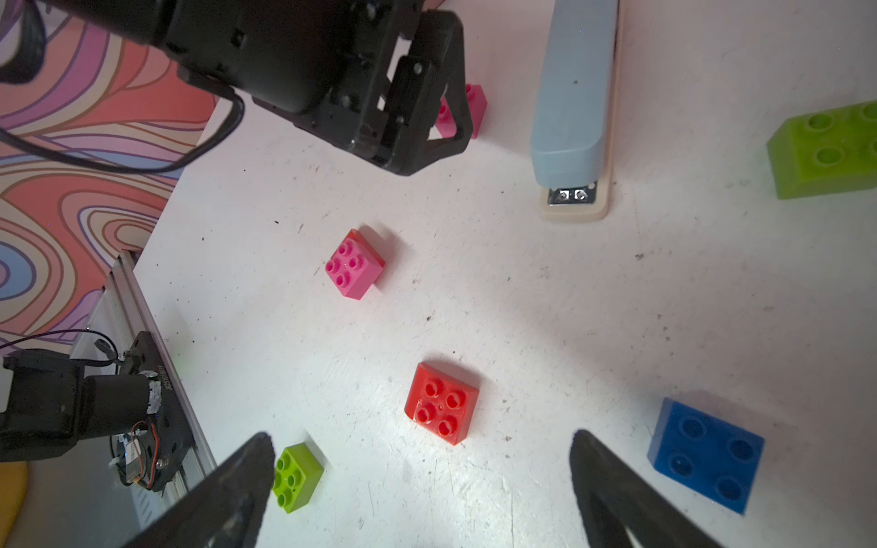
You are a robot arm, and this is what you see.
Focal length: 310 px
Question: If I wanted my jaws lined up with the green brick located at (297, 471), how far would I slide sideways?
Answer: left by 10.2 centimeters

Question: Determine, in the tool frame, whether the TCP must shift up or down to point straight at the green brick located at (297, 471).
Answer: down

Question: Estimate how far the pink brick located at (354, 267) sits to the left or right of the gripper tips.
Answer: left by 5.8 centimeters

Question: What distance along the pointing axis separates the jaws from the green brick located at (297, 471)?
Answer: 8.9 centimeters

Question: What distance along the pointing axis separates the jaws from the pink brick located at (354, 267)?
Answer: 15.6 centimeters

